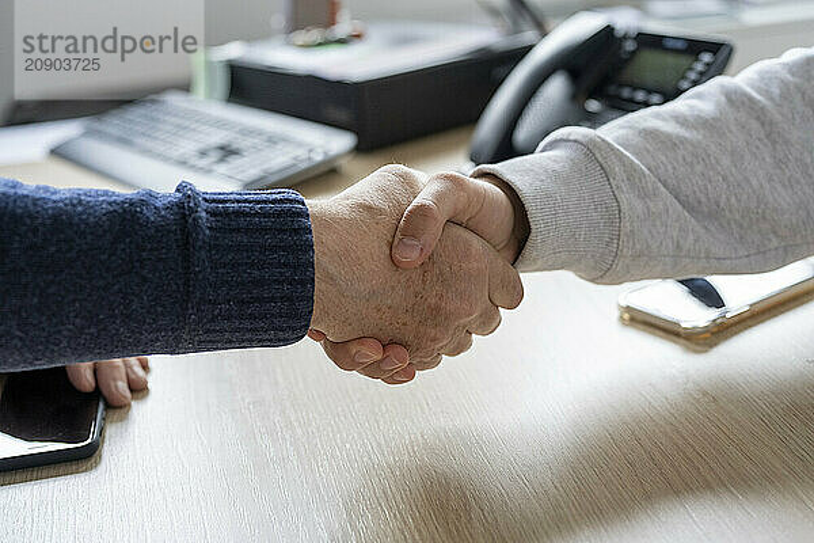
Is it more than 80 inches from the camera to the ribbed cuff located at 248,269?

no

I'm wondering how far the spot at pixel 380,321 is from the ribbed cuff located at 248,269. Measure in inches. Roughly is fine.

5 inches

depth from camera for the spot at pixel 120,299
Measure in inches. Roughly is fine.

33 inches

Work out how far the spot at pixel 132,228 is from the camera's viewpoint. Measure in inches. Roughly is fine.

33 inches

